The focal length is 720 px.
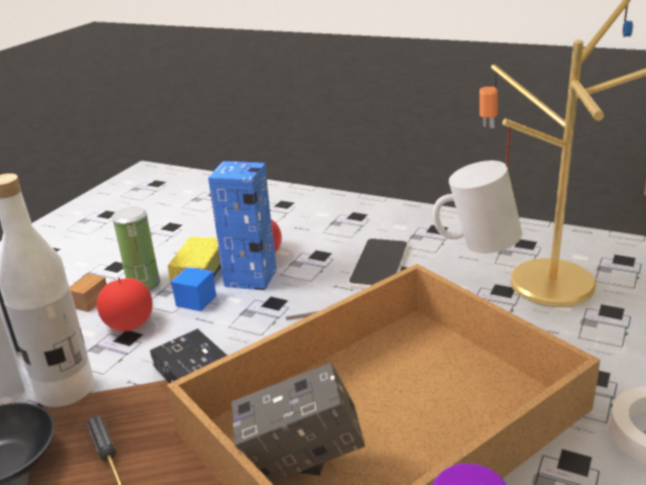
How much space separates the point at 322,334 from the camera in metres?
0.950

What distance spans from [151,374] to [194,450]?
0.574 feet

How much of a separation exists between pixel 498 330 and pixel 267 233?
0.397m

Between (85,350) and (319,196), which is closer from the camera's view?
(85,350)

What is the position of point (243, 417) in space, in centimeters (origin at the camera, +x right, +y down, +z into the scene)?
(-8.3, 18.3, 75.0)

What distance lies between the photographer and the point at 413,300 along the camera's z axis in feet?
3.429

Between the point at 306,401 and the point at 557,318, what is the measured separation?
46.1cm

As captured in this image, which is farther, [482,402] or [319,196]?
[319,196]

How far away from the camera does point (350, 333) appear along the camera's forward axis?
0.985 metres

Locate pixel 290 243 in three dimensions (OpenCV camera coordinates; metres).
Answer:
(-0.058, 0.001, 1.275)

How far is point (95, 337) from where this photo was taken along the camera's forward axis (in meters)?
1.055

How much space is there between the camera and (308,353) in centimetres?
94.6

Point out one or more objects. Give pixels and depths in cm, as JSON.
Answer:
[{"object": "block", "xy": [87, 291], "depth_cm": 110.7}, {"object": "phone", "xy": [378, 262], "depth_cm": 118.1}, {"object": "mug", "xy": [482, 207], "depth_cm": 98.4}]

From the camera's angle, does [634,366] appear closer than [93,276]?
Yes

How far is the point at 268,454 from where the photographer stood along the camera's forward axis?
74.4 cm

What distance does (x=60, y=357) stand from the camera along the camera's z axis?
89.2cm

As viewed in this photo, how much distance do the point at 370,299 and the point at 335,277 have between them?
0.184m

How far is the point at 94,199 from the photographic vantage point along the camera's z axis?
58.74 inches
